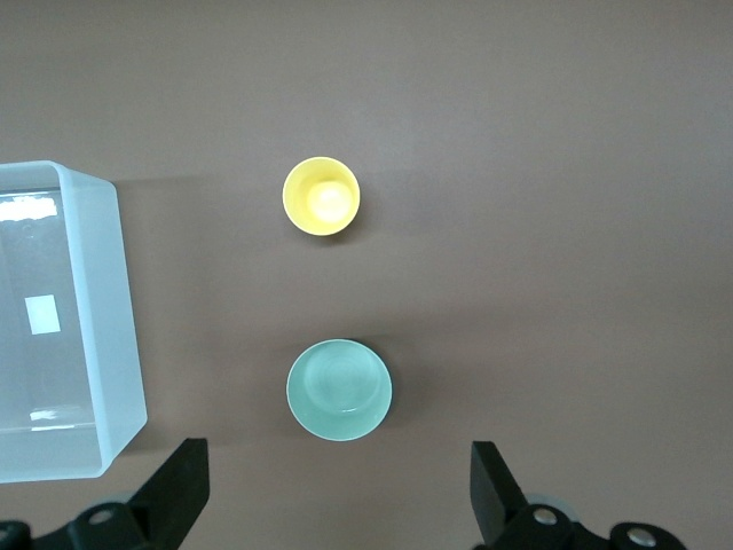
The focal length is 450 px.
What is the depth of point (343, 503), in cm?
58.4
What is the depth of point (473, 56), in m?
0.496
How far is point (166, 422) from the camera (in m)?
0.570
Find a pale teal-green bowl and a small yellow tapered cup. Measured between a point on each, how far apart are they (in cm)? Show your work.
Pale teal-green bowl: at (339, 384), depth ≈ 55.9 cm
Small yellow tapered cup: at (322, 188), depth ≈ 51.4 cm
Gap across the image ≈ 23.8 cm
Depth gap = 55.9 - 51.4 = 4.5 cm
Straight-line distance = √(gap across the image² + depth gap²) = √(23.8² + 4.5²) = 24.2 cm
